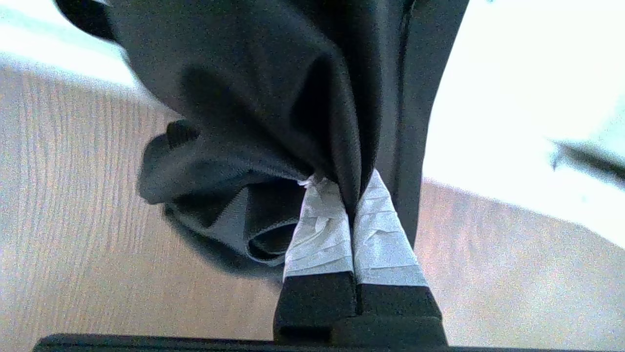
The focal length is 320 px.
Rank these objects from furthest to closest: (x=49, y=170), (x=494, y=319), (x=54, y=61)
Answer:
1. (x=494, y=319)
2. (x=49, y=170)
3. (x=54, y=61)

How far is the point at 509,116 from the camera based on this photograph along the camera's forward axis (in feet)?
1.384

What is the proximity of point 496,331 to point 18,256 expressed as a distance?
107.8 cm

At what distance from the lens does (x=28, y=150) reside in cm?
34.2

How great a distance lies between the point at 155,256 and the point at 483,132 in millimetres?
491

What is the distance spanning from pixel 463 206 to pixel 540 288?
481mm

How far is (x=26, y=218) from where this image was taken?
1.217ft

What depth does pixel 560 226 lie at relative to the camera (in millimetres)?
746

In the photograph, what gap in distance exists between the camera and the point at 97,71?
26.9 centimetres

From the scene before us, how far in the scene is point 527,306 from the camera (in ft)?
2.911

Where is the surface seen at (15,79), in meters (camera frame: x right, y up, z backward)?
(-0.301, 0.101, -0.313)

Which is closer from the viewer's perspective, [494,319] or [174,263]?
[174,263]

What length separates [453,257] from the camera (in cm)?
66.8

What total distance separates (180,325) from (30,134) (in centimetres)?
35.0

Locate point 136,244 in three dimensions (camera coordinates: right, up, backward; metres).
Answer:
(-0.244, -0.088, -0.429)

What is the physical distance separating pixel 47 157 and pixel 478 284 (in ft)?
2.775

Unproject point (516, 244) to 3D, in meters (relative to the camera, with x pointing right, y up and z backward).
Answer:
(0.466, -0.149, -0.723)

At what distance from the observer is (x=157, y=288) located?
1.542 ft

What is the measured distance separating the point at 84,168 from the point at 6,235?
0.127 m

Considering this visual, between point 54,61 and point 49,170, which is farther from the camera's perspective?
point 49,170

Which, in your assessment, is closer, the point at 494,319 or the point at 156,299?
the point at 156,299

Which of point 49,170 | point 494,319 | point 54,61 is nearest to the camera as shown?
point 54,61

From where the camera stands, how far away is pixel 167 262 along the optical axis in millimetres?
456
